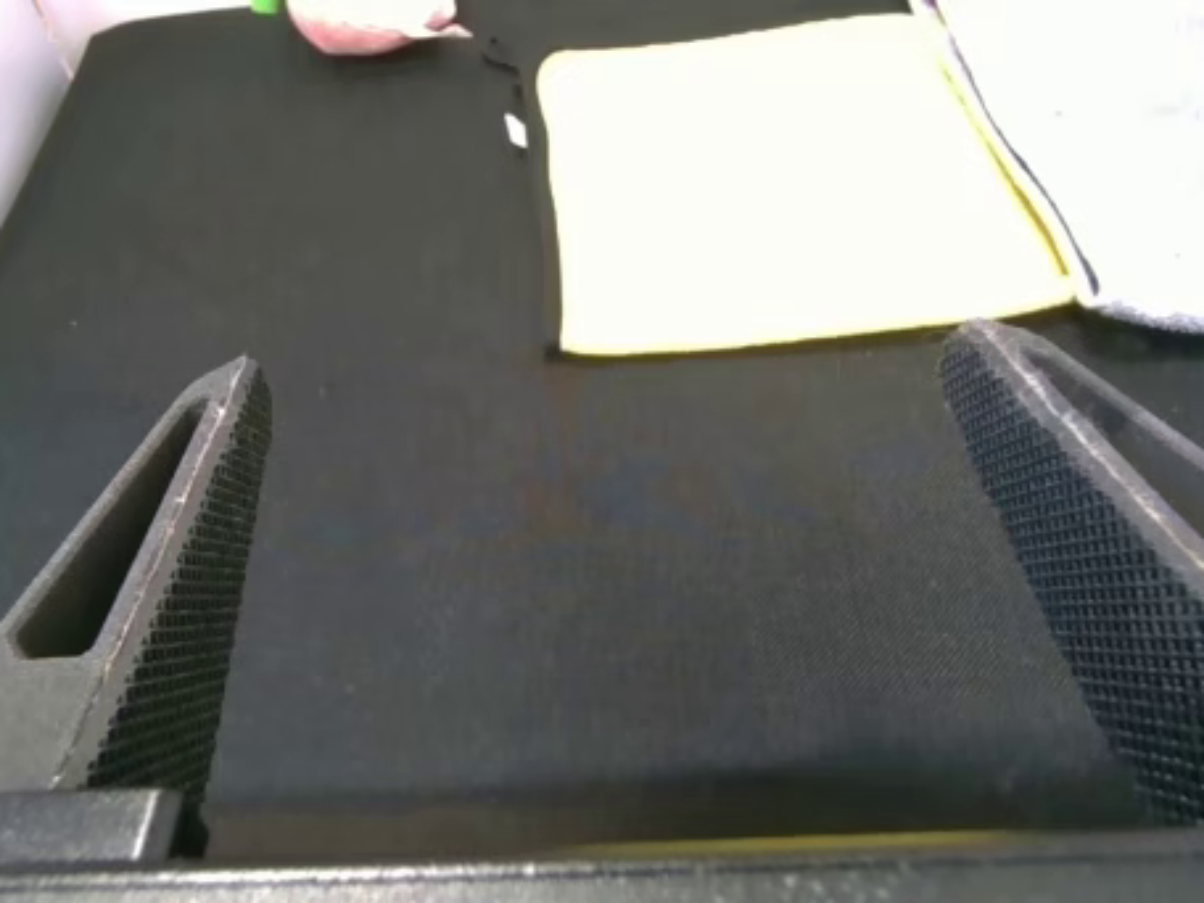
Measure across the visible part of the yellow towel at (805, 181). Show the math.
Actual size ≈ 25.0 cm
Opposite edges: (556, 210), (996, 159)
Size in the image = √((996 - 556)² + (210 - 159)²) = 443 px
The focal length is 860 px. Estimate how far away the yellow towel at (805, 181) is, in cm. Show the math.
Distance = focal length × actual size / size in the image = 860 × 25.0 / 443 = 48.5 cm
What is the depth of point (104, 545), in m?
0.10
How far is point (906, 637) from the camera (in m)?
0.32
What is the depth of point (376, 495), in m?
0.37
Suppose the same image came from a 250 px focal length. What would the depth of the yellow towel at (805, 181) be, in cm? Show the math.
Distance = focal length × actual size / size in the image = 250 × 25.0 / 443 = 14.1 cm
